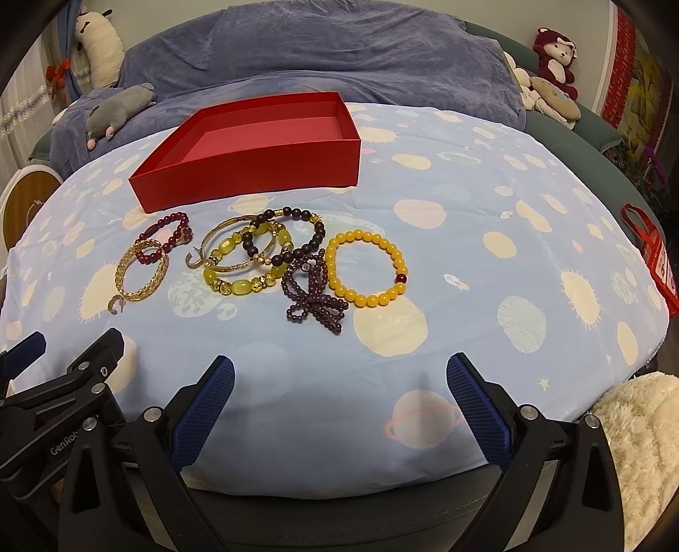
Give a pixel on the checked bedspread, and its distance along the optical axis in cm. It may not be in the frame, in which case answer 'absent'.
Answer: absent
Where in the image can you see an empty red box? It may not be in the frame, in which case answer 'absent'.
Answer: (255, 176)
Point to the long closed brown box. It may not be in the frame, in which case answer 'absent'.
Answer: absent
